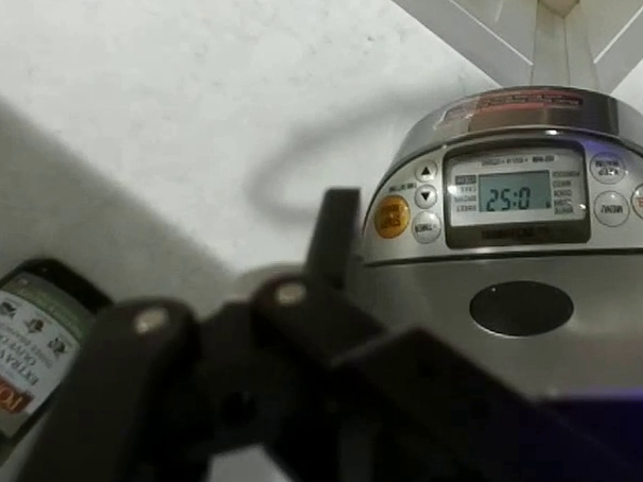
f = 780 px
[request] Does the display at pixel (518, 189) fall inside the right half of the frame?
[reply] yes
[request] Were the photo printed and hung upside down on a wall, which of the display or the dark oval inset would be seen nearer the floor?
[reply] the display
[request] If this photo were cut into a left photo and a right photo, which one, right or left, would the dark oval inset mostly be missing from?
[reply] left
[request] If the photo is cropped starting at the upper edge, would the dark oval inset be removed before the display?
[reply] no
